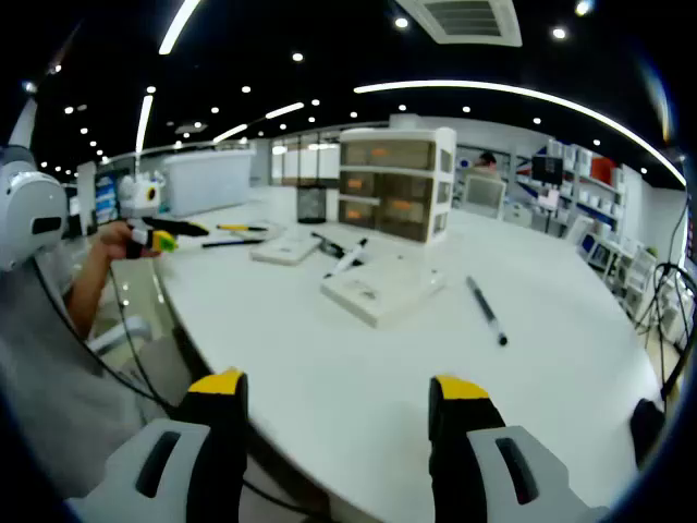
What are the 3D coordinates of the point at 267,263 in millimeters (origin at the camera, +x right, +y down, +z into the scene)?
(-117, -10, 343)

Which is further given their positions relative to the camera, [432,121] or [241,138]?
[241,138]

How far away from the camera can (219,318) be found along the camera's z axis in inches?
8.35

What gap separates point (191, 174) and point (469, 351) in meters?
0.963

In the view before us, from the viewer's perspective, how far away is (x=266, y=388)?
144 millimetres

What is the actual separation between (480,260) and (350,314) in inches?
11.77

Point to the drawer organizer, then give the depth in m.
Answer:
(398, 182), 0.420 m

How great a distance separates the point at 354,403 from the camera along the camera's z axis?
0.137 meters

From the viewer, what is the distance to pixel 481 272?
331 mm

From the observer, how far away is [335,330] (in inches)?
8.21

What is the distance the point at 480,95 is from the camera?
2897 mm

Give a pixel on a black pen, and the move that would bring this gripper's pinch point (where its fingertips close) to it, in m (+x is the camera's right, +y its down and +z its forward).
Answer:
(486, 309), offset (0.155, -0.008, 0.101)

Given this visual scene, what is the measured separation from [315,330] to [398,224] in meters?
0.316

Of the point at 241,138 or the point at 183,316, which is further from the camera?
the point at 241,138

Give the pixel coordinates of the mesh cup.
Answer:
(312, 204)

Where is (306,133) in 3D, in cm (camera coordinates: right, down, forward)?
(-98.3, -366.4, 539.8)

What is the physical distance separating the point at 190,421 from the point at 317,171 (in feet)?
20.861

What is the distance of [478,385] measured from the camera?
0.466ft

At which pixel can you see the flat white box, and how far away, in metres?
[376,288], 0.255 metres

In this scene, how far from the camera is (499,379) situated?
0.142 meters

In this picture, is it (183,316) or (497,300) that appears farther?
(497,300)
